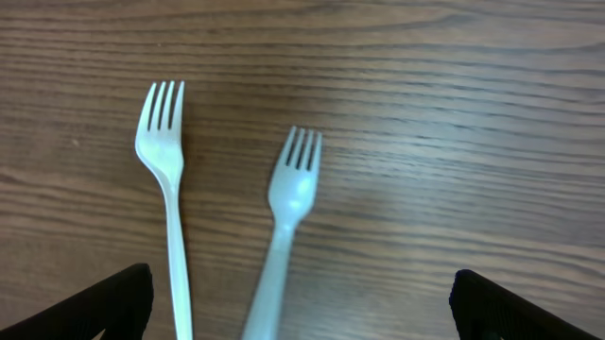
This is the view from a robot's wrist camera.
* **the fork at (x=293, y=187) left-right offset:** Left: 0.5 cm.
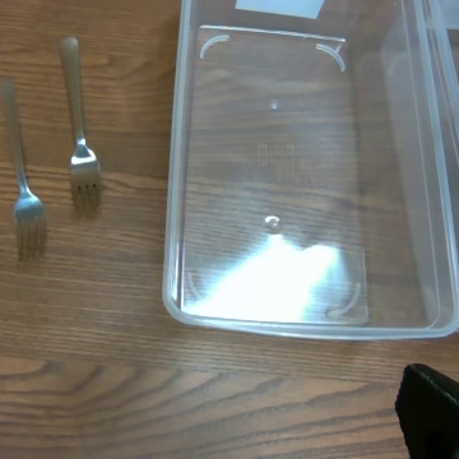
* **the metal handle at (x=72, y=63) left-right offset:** Left: 12.1 cm.
